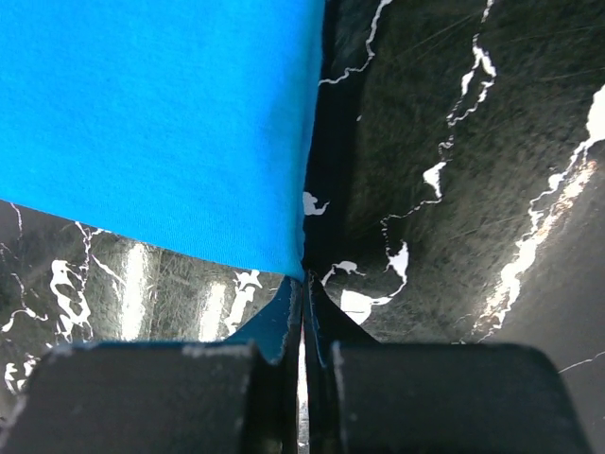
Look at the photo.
<question>Checking: how far is the spot at (486,112) from my camera right now?</question>
<answer>109 mm.</answer>
<question>Looking at this photo, what's the depth of the spot at (291,354)?</question>
<answer>71 mm.</answer>
<question>For this image, determine the depth of the spot at (100,28).</question>
<answer>124 mm.</answer>
<question>Work out how far the spot at (281,289) is from the camera's viewpoint.</question>
<answer>121 mm.</answer>
<question>In this picture, how far from the camera is the spot at (341,288)?</question>
<answer>150 mm.</answer>
